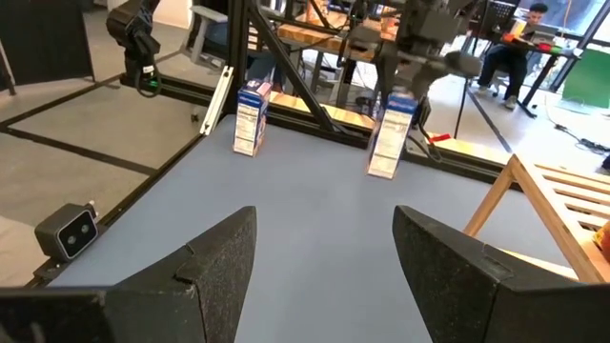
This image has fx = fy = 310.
The forward distance from the fingertips along the approach axis to the blue box seen at [254, 91] is 41.6 cm.
The arm's lateral step to align the jaws with the blue box seen at [254, 91] is 8.9 cm to the left.
